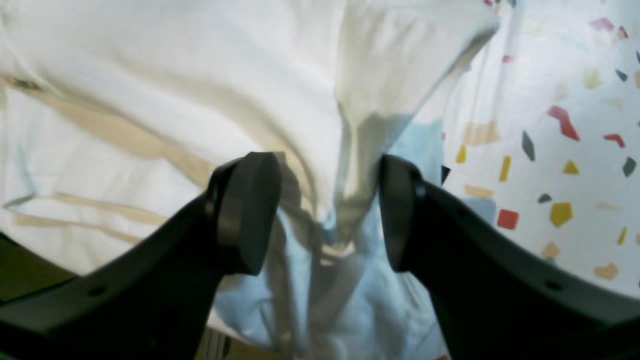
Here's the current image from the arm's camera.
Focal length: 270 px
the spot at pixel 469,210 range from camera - 8cm
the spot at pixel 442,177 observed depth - 15cm
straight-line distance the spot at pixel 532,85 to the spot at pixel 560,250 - 9cm
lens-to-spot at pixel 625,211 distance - 14cm
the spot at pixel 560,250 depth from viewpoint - 14cm
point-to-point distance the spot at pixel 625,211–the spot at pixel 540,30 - 11cm
